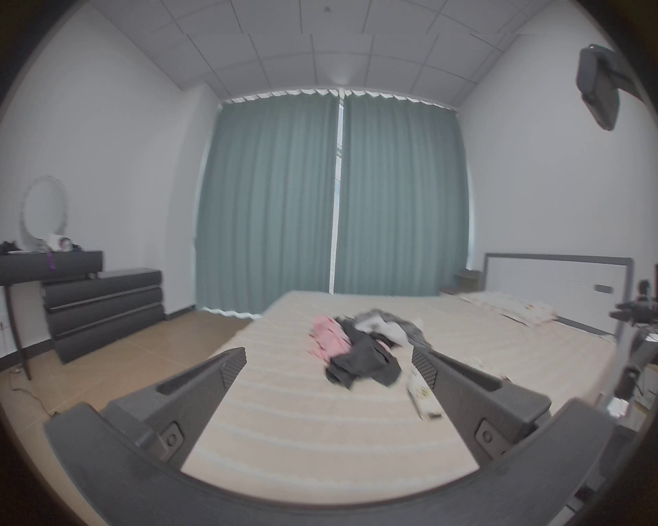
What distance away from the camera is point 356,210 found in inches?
70.21

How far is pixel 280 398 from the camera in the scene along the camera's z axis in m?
0.365

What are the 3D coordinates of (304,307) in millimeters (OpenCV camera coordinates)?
(-156, 290, 1144)

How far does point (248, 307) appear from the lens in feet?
6.169

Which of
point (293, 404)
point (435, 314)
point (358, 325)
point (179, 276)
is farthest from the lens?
point (179, 276)

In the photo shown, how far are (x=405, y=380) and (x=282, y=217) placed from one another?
68.78 inches

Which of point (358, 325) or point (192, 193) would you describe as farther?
point (192, 193)

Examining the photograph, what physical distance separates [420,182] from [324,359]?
6.566 feet

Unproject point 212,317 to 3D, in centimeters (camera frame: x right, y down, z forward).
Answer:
(-132.2, 62.3, 177.0)

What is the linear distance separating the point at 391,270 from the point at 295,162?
1566 mm

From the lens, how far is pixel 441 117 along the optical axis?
1680 mm

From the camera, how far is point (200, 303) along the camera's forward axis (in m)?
1.902

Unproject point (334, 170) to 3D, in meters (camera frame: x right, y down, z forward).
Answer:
(0.071, -0.994, 1.763)

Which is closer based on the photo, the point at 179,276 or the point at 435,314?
the point at 435,314

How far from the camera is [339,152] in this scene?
175.6 centimetres

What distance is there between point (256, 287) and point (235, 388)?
1.581 m

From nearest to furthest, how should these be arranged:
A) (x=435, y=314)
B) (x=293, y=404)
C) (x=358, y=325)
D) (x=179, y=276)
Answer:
1. (x=293, y=404)
2. (x=358, y=325)
3. (x=435, y=314)
4. (x=179, y=276)

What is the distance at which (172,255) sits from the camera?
1.534m

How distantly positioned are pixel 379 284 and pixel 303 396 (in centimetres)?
156.4

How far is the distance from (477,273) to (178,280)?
131.24 inches

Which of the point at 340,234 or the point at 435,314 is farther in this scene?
the point at 340,234

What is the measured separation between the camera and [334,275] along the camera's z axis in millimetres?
1826

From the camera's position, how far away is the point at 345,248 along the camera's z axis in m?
1.809
